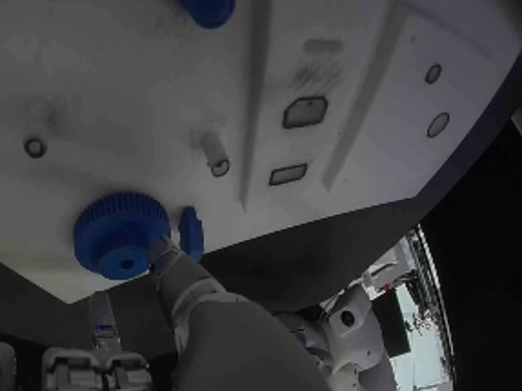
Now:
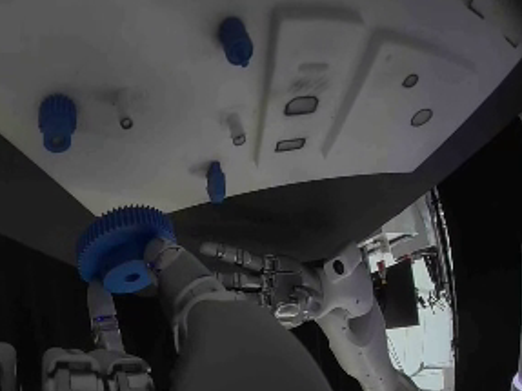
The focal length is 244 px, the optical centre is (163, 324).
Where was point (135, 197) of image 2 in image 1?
hidden
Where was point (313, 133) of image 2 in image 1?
[318, 155]
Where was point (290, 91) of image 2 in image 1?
[291, 88]
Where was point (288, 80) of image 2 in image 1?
[288, 69]
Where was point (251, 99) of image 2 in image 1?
[235, 106]
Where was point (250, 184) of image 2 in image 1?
[235, 234]
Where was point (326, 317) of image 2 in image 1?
[335, 376]
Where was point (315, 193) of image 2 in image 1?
[311, 236]
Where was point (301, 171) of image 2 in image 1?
[298, 211]
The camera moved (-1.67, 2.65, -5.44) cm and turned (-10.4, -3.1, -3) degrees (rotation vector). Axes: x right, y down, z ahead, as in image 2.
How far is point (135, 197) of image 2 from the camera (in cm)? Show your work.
Same point in image 1: hidden, so can't triangulate
Estimated depth: about 22.2 cm
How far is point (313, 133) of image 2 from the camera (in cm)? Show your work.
Same point in image 1: (318, 155)
Lens distortion: too large to triangulate
Estimated depth: about 14.4 cm
